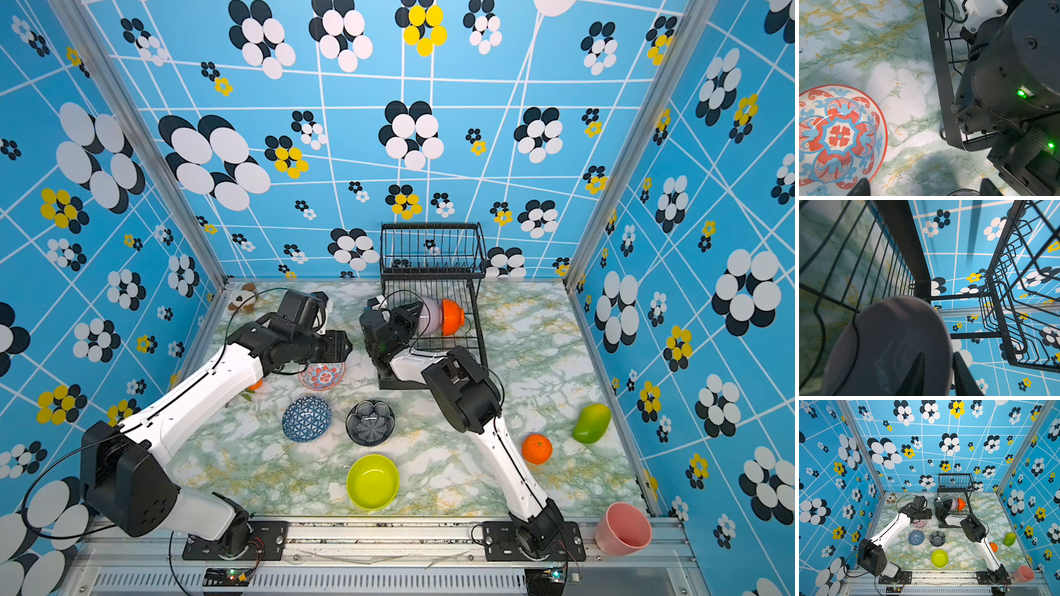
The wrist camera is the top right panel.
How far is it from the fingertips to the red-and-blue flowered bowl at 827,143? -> 7.6 inches in a straight line.
